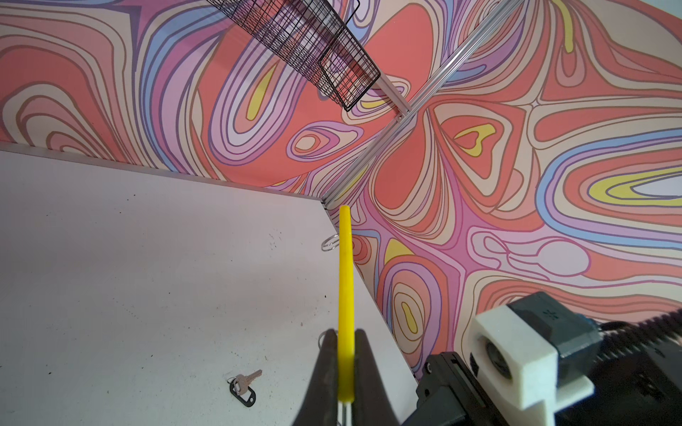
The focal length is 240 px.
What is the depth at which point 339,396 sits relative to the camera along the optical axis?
0.071 metres

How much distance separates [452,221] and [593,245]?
0.307m

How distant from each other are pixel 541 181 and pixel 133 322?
2.903 ft

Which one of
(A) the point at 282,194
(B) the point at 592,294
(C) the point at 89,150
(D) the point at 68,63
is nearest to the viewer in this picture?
(D) the point at 68,63

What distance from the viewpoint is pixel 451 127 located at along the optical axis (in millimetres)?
758

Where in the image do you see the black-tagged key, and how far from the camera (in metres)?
[243, 383], 0.392 metres

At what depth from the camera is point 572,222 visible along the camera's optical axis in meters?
0.573

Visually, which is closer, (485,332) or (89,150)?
(485,332)

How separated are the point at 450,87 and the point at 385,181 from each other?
0.350 m

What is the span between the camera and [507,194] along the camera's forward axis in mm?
654

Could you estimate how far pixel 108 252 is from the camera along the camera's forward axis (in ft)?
1.239

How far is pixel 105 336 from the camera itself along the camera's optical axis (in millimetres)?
319

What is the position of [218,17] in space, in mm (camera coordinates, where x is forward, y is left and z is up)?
(417, 218, 315)

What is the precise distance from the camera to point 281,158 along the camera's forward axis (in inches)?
28.95

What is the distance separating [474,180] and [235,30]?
0.684 m

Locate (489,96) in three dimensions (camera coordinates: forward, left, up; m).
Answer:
(0.701, -0.431, 0.310)

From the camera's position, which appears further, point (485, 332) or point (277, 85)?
point (277, 85)

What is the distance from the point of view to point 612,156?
1.770 ft
